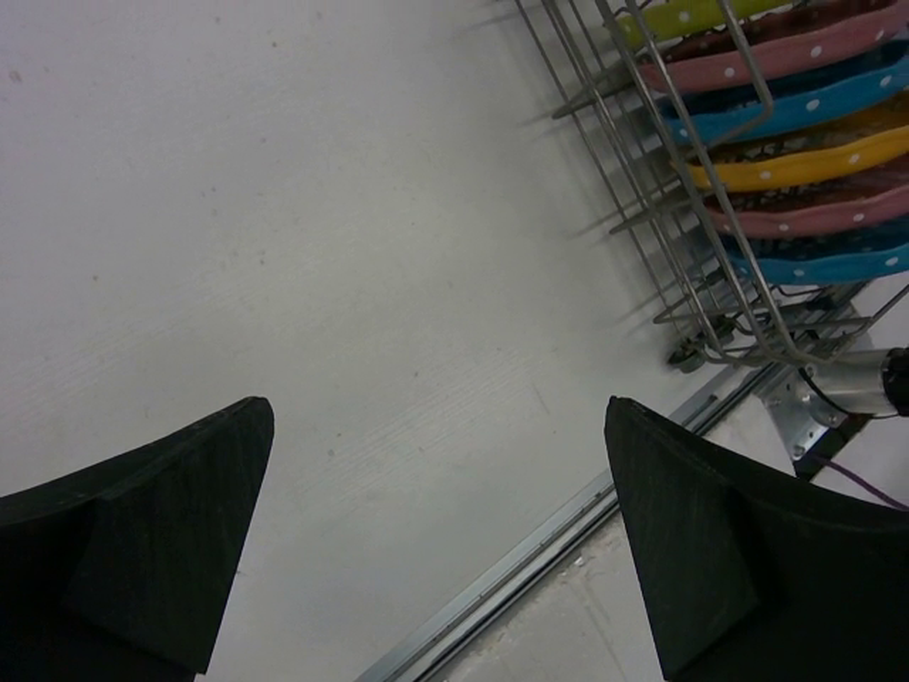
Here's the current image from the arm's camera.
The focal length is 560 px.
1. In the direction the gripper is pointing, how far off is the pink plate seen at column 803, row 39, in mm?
~302 mm
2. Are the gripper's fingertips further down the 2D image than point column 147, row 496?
no
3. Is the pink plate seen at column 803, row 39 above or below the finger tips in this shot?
above
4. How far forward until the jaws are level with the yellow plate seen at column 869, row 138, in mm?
~263 mm
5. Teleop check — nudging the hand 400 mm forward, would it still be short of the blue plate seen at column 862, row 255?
no
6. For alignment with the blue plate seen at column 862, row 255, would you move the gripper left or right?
right
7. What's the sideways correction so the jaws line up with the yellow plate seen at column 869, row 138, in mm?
right by 285 mm
